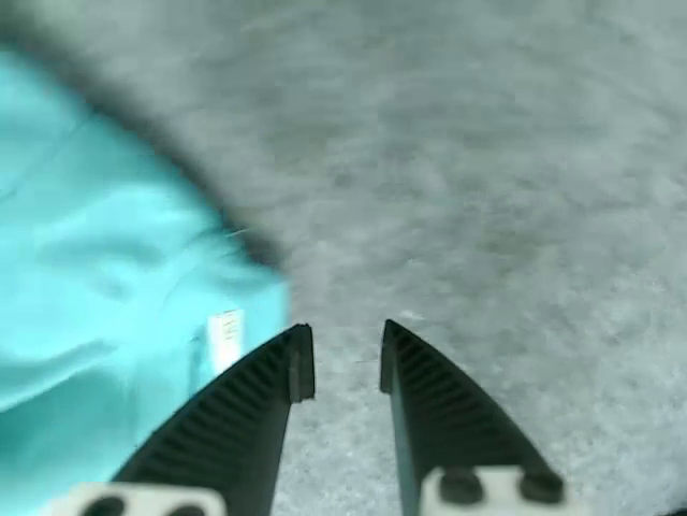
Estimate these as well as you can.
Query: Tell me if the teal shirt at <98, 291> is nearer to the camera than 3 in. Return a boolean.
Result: false
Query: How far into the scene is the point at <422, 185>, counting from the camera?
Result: 6.2 in
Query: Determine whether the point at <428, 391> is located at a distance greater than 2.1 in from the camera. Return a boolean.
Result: true
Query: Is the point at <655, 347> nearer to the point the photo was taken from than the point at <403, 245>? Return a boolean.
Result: false
